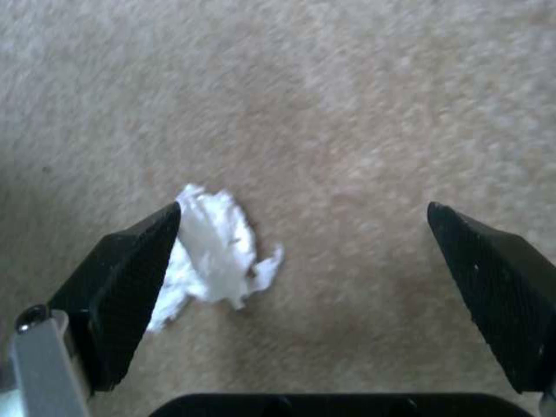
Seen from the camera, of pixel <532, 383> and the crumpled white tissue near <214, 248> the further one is the crumpled white tissue near <214, 248>.
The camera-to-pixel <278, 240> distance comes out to 15.6 cm.
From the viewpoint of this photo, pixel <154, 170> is 17.4 cm away.
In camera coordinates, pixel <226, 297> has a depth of 15.2 cm.
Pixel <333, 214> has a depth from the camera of 15.5 cm.
